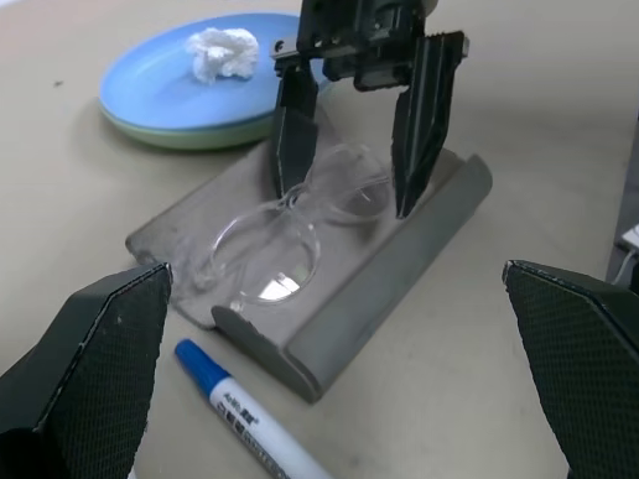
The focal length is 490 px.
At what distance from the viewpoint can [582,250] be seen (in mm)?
255

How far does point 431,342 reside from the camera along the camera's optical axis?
0.719 ft

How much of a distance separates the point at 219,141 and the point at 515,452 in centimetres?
24.8

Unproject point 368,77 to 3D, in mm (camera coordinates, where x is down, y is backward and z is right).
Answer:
(-81, -245, 24)

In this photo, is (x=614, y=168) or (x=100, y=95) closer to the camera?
(x=614, y=168)

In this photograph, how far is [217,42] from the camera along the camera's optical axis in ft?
1.256

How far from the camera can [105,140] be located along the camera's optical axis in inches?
14.56

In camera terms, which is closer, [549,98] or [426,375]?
[426,375]

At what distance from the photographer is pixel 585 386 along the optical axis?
7.8 centimetres

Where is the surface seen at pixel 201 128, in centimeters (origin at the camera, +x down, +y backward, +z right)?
(-7.3, -31.6, -7.8)

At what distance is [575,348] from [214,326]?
0.175 meters

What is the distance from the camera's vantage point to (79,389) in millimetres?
63

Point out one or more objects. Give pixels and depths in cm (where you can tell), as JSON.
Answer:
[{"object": "green plate", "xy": [186, 139], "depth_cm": 32.2}, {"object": "crumpled white tissue", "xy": [219, 50], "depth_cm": 38.1}, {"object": "clear glasses", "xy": [271, 240]}]

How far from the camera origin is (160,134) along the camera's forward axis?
323 mm

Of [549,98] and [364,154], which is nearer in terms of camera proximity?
[364,154]

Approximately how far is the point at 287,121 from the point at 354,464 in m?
0.163

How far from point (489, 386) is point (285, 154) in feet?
0.473

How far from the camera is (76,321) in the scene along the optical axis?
6.9cm
